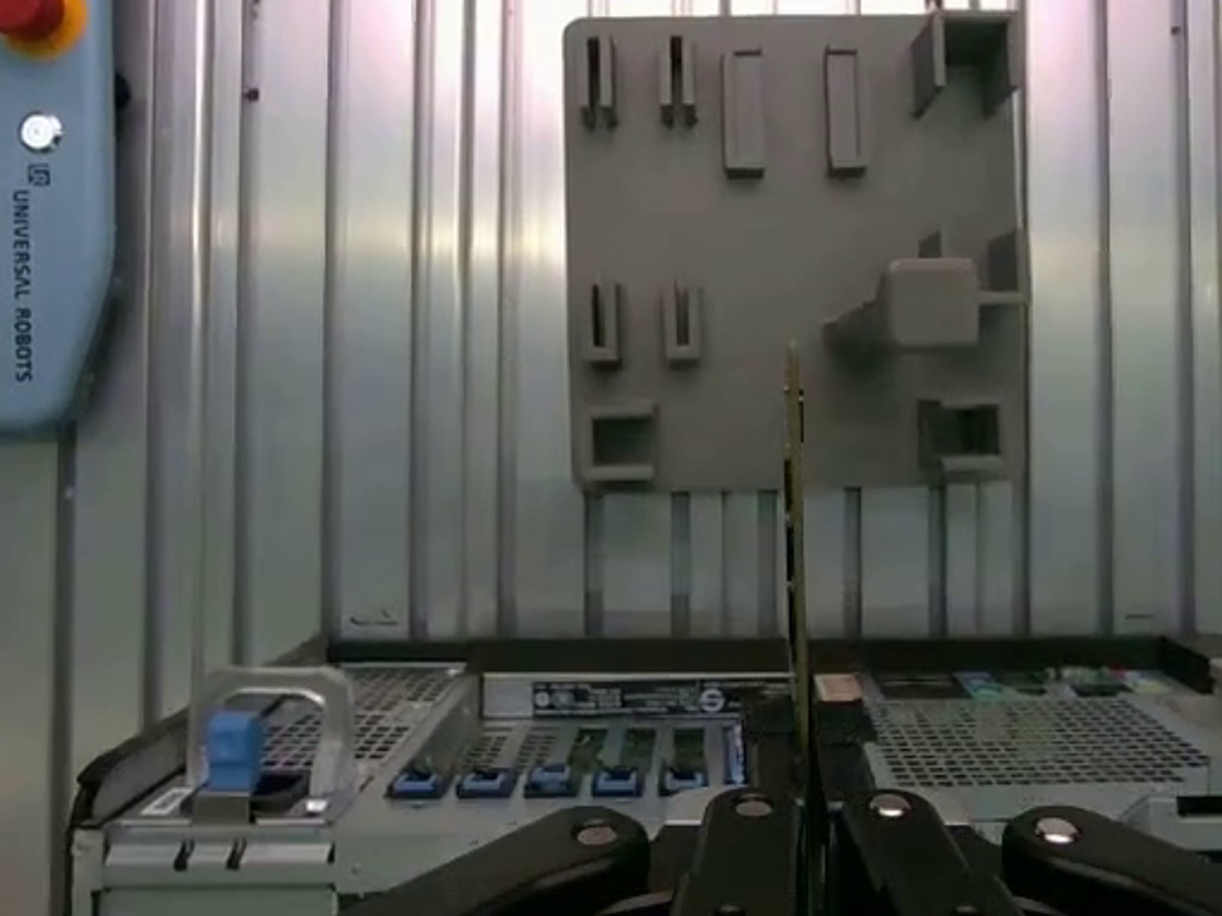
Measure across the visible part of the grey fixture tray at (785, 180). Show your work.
Real size ≈ 20.0 cm
Opposite edges: (567, 256), (1024, 247)
Apparent size = sqrt((1024 - 567)^2 + (256 - 247)^2) = 457 px
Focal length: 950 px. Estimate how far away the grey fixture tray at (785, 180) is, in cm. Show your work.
Distance from the camera = focal length * real size / apparent size = 950 * 20.0 / 457 = 41.6 cm
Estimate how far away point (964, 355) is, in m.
0.435
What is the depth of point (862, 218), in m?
0.433
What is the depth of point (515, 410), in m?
0.433
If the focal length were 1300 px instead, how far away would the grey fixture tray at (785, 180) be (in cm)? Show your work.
Distance from the camera = focal length * real size / apparent size = 1300 * 20.0 / 457 = 56.9 cm
